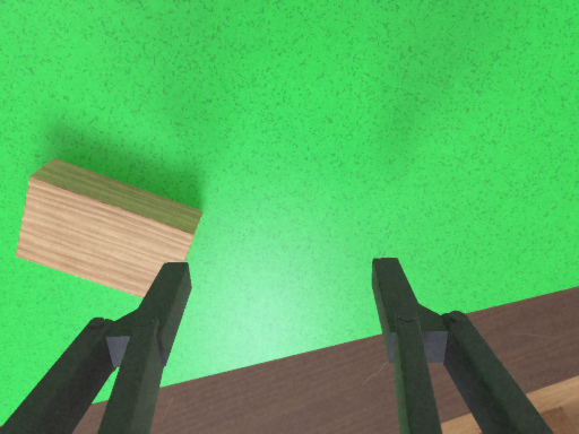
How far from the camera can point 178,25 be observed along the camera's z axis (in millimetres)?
192

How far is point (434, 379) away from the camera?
270 millimetres

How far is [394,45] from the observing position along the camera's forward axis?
19.4 cm

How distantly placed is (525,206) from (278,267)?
11.5cm

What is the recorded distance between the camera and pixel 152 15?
19.1cm

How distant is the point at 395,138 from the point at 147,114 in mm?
104

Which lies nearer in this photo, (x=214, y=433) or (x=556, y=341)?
(x=556, y=341)

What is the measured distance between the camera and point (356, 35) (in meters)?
0.192

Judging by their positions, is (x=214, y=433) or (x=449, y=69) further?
(x=214, y=433)

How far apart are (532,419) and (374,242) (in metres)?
0.122

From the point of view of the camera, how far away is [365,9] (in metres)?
0.188

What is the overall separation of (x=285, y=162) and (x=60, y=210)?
95mm

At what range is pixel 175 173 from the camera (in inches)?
8.59

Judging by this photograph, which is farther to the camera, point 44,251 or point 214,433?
point 214,433

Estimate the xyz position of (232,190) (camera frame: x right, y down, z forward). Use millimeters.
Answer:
(-25, -12, 221)

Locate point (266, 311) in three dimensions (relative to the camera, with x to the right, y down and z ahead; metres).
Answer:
(-0.012, 0.047, 0.249)

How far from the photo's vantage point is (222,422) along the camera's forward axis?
0.286m
